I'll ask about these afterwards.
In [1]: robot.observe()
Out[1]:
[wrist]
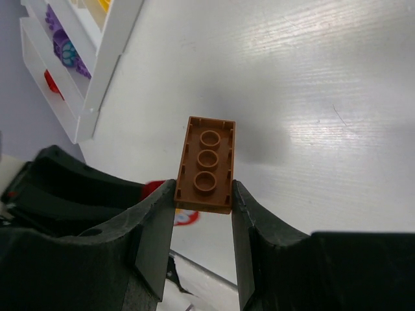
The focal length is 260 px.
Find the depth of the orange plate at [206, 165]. 0.15 metres
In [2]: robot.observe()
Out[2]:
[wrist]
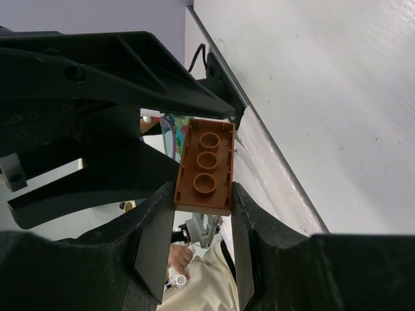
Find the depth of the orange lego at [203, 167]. 0.15 metres
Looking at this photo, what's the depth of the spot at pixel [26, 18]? 0.60 metres
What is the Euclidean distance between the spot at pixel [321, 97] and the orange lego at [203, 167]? 0.21 metres
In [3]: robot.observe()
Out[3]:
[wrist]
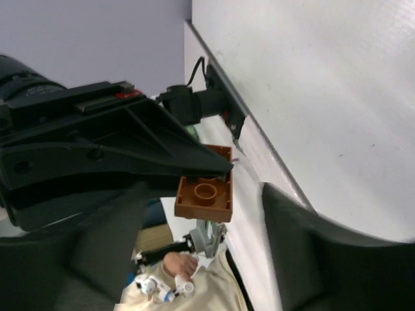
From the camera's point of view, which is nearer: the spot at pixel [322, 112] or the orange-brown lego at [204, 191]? The orange-brown lego at [204, 191]
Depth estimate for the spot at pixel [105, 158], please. 0.14 metres
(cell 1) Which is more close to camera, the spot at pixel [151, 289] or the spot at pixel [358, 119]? The spot at pixel [151, 289]
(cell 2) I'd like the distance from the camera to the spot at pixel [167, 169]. 0.20 metres
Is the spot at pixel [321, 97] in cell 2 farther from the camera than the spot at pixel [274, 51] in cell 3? No
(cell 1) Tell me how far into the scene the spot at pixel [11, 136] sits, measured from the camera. 0.65 metres
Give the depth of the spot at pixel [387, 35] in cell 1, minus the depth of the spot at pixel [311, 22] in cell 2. -0.11 metres
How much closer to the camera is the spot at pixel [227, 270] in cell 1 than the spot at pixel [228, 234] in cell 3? 0.45 metres
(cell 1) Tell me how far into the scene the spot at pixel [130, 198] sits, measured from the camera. 0.27 metres
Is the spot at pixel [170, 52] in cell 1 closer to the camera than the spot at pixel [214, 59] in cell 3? Yes
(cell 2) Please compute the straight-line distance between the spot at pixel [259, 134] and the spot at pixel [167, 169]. 0.29 metres
